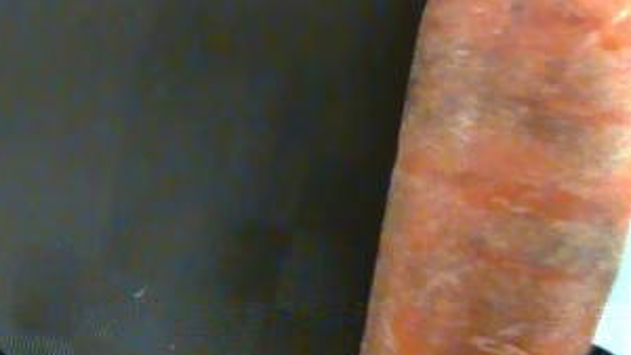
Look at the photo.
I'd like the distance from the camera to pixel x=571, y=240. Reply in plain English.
Pixel x=571, y=240 has a depth from the camera of 7.2 cm.
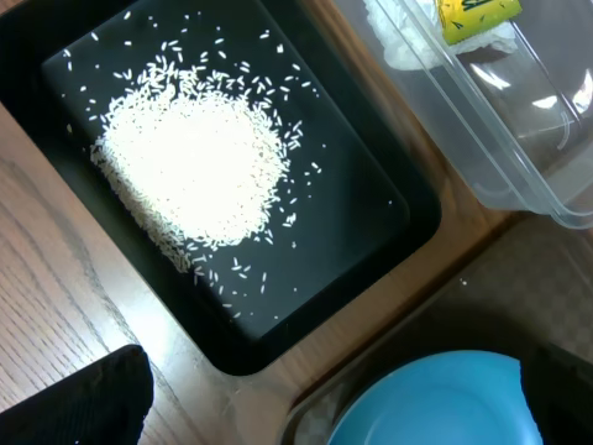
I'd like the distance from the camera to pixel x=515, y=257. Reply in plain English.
Pixel x=515, y=257 has a depth from the camera of 30.9 cm.
